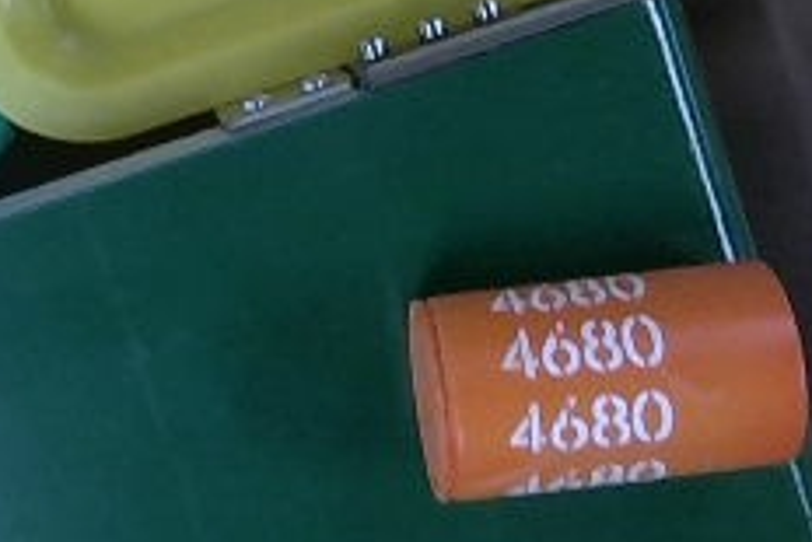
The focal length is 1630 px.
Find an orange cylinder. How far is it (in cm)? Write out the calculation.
Location: (568, 382)
Edges: (419, 402), (802, 357)
Apparent span = √((802 - 419)² + (402 - 357)²) = 386 px
Actual span ≈ 8.6 cm
Distance from the camera = focal length × actual span / apparent span = 1630 × 8.6 / 386 = 36.3 cm
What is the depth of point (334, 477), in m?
0.39
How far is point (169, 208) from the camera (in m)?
0.38
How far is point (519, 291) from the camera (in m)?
0.37
